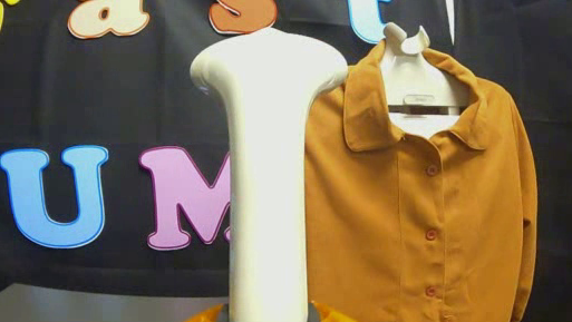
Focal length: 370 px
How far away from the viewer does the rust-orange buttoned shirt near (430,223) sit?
45.7 cm
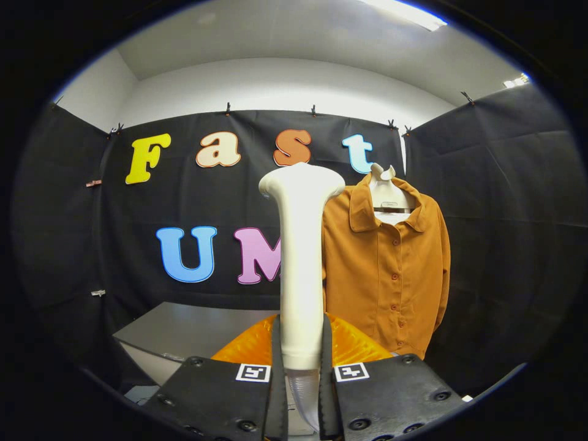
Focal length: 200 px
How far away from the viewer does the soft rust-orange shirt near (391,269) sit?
43.8 cm
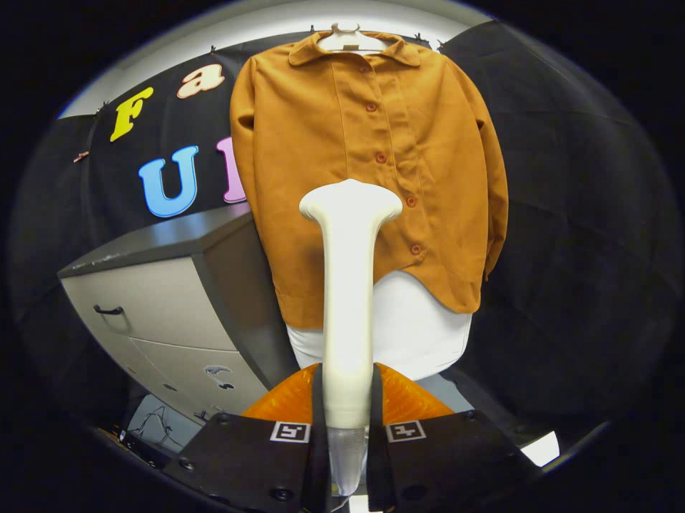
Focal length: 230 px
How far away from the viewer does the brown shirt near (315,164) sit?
30.7 cm
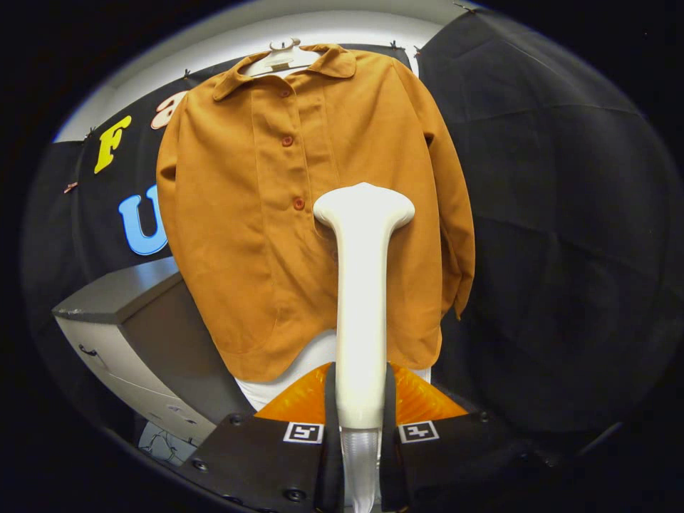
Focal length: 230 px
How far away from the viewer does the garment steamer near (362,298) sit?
13.1 cm
